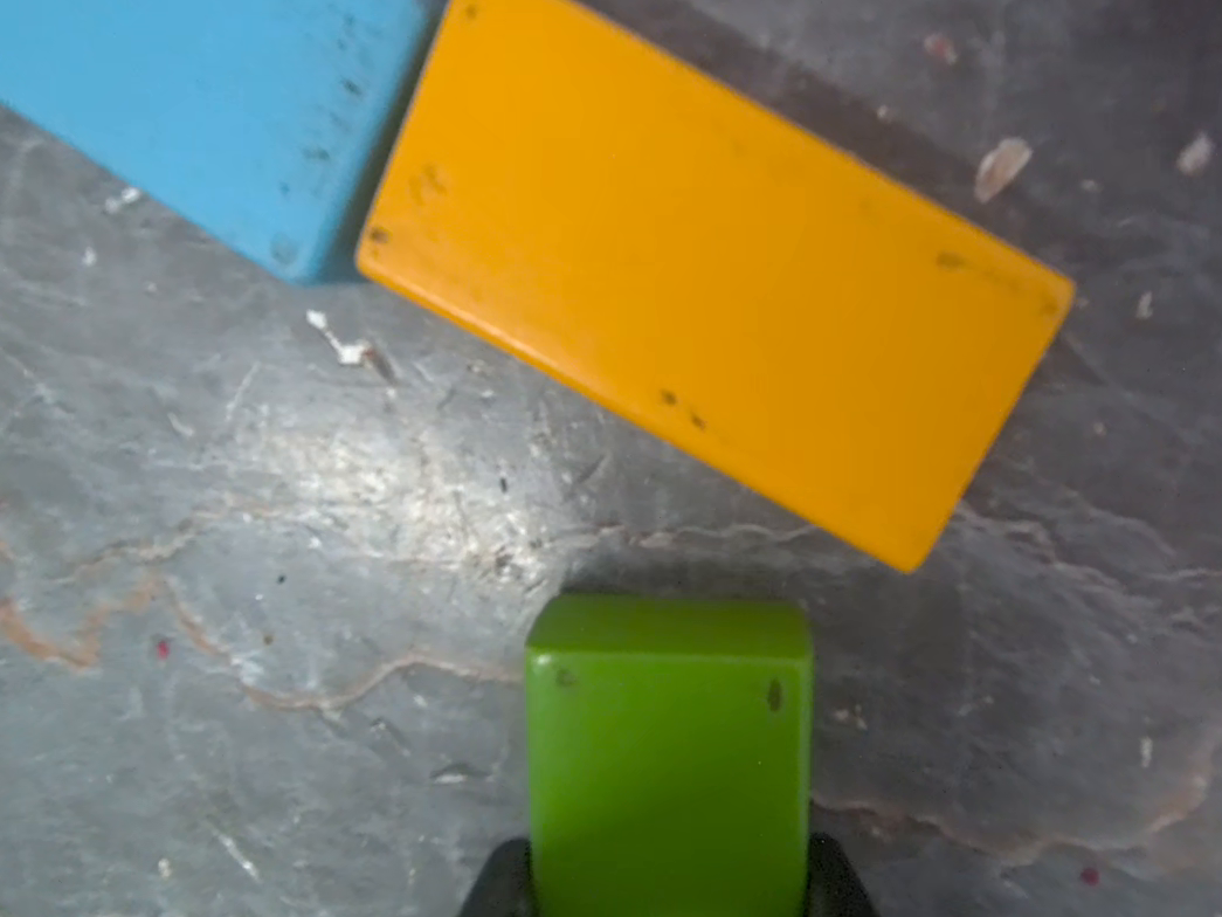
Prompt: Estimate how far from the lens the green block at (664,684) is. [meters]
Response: 0.080 m

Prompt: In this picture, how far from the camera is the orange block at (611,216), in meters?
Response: 0.072 m

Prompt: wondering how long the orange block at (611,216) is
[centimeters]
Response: 6.0 cm

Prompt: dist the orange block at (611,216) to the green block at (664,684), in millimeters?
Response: 43 mm

